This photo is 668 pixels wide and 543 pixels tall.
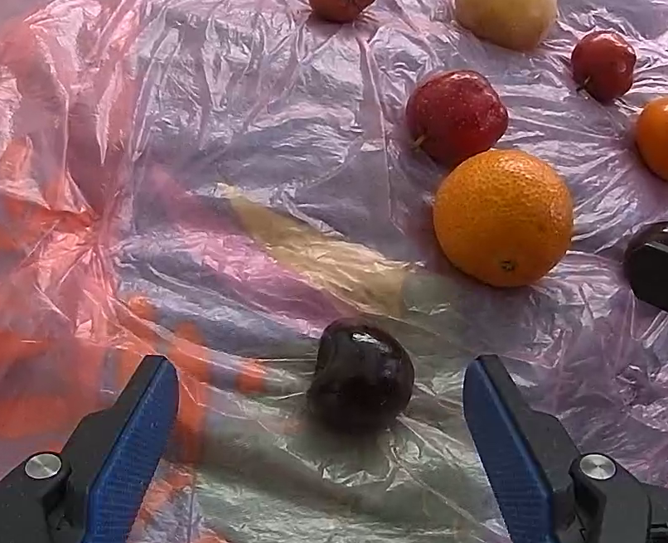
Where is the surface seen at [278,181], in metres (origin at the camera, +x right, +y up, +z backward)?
(-0.018, 0.029, -0.165)

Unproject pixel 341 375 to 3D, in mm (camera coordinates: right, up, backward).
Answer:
(2, -26, -126)

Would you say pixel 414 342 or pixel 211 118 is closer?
pixel 414 342

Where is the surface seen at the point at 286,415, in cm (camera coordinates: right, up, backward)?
(-1.2, -3.8, -13.1)

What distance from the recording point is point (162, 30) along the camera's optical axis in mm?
190

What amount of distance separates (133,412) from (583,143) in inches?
7.55

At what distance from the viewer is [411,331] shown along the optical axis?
0.148 metres

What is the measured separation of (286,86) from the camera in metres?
0.183

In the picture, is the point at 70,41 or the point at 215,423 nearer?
the point at 215,423

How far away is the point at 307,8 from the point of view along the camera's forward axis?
210 mm

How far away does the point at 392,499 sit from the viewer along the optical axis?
122mm

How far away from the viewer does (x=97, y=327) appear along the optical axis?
132 mm

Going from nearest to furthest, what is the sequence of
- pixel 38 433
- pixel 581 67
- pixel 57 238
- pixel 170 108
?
pixel 38 433, pixel 57 238, pixel 170 108, pixel 581 67

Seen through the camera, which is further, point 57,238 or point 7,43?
point 7,43

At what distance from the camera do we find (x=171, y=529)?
112 millimetres

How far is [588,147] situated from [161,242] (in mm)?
170

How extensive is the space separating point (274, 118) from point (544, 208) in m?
0.097

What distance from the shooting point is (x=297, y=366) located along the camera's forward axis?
13.9 cm

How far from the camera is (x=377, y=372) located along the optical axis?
12.7 cm

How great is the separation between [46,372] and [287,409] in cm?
6.8

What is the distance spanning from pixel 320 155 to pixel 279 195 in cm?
2.1

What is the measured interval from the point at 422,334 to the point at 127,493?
9.4 centimetres

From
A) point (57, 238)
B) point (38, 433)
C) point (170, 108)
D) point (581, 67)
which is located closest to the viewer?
point (38, 433)
